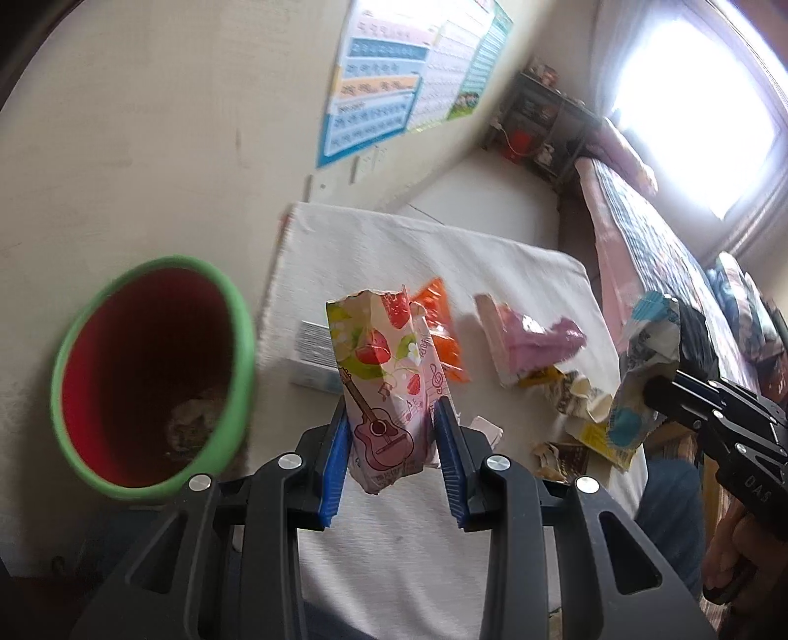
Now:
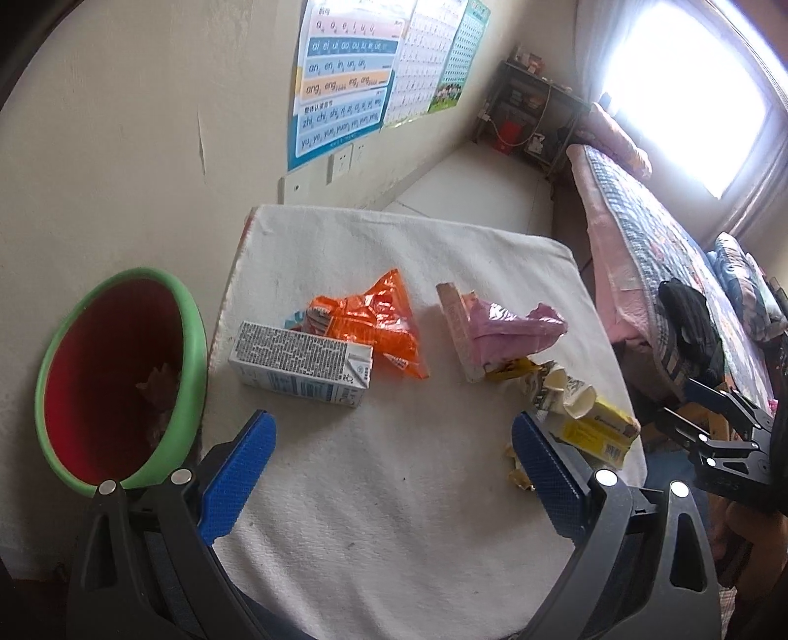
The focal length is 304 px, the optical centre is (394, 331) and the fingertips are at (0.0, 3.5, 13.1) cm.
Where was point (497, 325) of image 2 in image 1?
[531, 336]
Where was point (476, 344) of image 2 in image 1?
[512, 353]
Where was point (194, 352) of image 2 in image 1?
[246, 349]
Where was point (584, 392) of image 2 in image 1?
[603, 399]
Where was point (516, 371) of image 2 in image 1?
[543, 379]
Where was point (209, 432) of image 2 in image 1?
[258, 431]
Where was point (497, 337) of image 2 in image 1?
[531, 348]
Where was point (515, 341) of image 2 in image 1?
[546, 351]
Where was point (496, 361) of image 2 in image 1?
[529, 369]
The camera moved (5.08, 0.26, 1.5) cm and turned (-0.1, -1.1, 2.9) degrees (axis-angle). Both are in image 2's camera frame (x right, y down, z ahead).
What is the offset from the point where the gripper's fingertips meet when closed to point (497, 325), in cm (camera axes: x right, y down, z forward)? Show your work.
In image 1: (531, 336)
Lens distortion: too large to triangulate
Depth by eye ≈ 27.3 cm
Right of the camera ≈ 9.6 cm
Down from the camera ≈ -0.5 cm
From the fingertips = (right, down, depth) − fingertips = (9.6, -0.5, 27.3) − (0.0, 3.5, 13.1) = (9.6, -4.0, 14.2) cm
Between the fingers? no
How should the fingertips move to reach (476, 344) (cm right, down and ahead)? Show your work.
In image 1: (512, 353)
Lens distortion: too large to triangulate
Depth by eye ≈ 27.9 cm
Right of the camera ≈ 7.7 cm
Down from the camera ≈ 1.3 cm
From the fingertips = (right, down, depth) − fingertips = (7.7, 1.3, 27.9) − (0.0, 3.5, 13.1) = (7.7, -2.2, 14.8) cm
Between the fingers? no
